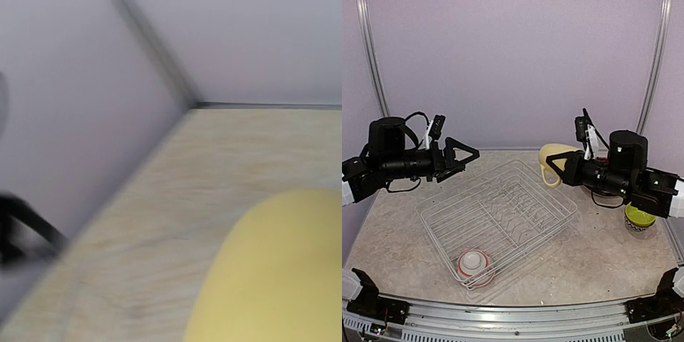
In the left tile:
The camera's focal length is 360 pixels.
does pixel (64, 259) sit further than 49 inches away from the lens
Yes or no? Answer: No.
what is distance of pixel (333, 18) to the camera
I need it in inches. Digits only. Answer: 19.9
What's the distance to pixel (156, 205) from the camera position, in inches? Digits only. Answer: 26.9
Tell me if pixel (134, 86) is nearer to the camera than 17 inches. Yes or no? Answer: No.
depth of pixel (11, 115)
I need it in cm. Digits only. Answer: 68.4
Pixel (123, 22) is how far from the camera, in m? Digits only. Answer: 0.806
